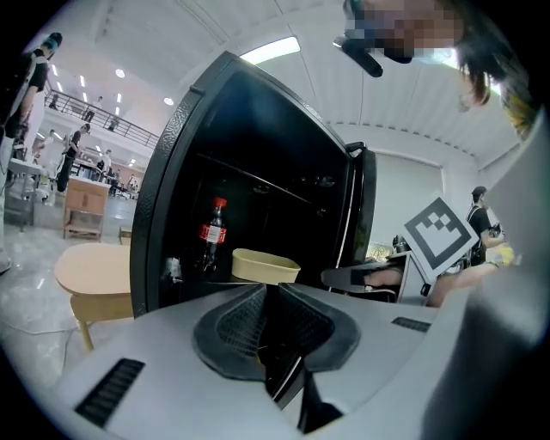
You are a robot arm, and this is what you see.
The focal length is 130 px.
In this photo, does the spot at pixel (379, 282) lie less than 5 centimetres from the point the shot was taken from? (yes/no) No.
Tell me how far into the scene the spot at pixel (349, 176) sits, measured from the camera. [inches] 10.1 inches.
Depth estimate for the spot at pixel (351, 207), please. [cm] 25.4 centimetres.
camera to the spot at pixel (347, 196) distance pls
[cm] 25.8 centimetres.
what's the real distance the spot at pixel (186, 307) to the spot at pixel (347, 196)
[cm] 30.9 centimetres.
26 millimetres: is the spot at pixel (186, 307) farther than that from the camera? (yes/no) Yes.
